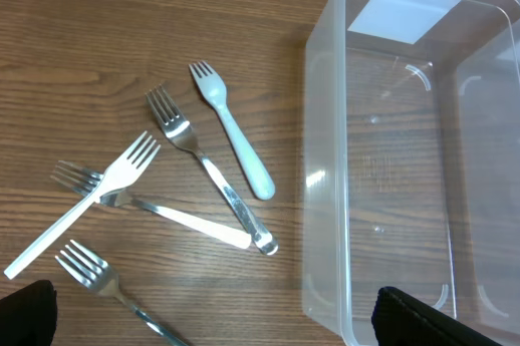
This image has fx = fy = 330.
Q1. If this photo were rotated 90 degrees counterclockwise, would the metal fork near (x=174, y=121) end up nearer the top or bottom?
a. bottom
b. top
A1. a

Q2. If the metal fork near (x=174, y=121) were slid sideways to the farther side edge of the photo, which edge would it reach, right or left?
a. left
b. right
A2. b

